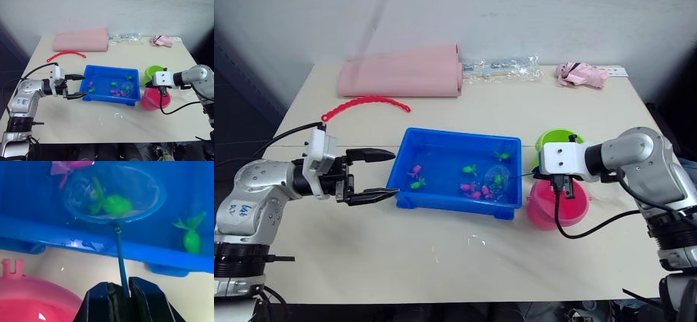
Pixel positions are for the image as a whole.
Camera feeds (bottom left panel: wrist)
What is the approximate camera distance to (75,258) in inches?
8.38

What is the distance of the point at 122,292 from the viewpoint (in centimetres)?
7.9

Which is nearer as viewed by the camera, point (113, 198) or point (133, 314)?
point (133, 314)

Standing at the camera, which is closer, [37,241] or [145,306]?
[145,306]

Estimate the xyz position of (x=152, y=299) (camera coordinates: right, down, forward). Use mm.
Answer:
(13, 17, 71)

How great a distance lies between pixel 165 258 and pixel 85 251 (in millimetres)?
55

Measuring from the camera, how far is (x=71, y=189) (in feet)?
0.642

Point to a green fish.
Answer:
(116,204)

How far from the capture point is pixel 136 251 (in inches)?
6.20

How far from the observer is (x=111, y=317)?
67 millimetres

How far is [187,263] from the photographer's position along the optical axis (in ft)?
0.561

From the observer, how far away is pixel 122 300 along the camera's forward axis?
0.247ft

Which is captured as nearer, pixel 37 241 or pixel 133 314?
pixel 133 314

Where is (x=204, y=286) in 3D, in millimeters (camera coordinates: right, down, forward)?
(102, 47, 254)

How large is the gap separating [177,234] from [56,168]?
129mm

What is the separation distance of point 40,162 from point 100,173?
0.164 feet

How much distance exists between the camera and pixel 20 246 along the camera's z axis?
0.629 feet

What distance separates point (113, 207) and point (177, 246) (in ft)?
0.310
